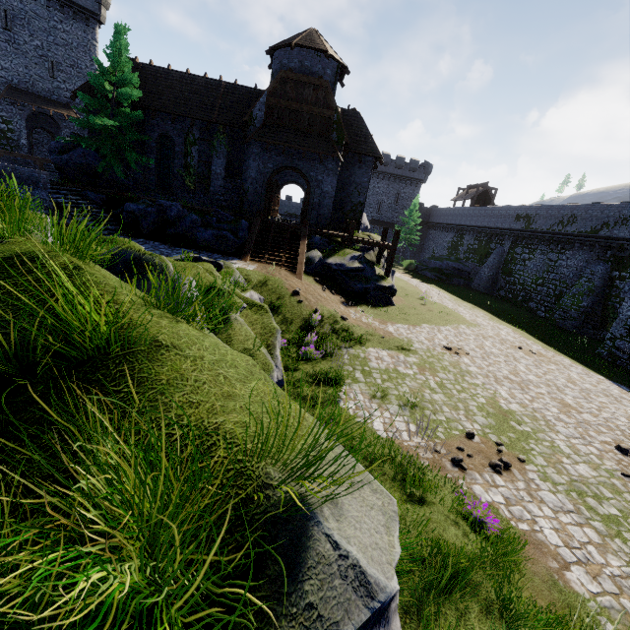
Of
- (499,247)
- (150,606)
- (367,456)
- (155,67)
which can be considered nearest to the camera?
(150,606)

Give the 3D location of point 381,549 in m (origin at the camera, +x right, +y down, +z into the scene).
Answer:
(0.44, 1.54, 2.07)

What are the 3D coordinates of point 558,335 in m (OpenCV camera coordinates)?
(18.13, 1.50, 23.44)

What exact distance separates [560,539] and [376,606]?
6.62 m

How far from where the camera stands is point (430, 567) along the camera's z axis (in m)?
4.36

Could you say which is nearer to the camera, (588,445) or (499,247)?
(588,445)

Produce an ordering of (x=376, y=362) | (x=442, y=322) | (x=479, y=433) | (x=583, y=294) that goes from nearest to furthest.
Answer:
1. (x=479, y=433)
2. (x=376, y=362)
3. (x=442, y=322)
4. (x=583, y=294)

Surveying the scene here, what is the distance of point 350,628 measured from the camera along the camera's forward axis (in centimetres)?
169

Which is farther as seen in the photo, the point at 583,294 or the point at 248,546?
the point at 583,294

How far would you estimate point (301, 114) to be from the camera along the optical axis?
809 inches

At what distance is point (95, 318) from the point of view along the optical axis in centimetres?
268

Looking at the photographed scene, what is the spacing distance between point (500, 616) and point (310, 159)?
22648 mm

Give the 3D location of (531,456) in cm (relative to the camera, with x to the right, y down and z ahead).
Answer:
(573, 375, 835)

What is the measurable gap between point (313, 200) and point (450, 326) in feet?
40.7

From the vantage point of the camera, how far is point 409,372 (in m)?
12.0

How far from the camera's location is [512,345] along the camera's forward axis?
18.0 metres

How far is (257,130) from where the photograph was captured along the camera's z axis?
20.2 metres

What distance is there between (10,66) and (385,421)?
44102mm

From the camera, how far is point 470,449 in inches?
321

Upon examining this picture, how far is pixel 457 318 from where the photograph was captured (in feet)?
71.2

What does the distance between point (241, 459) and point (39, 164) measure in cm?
4120

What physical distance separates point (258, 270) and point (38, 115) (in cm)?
3458

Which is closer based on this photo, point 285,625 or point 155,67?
point 285,625
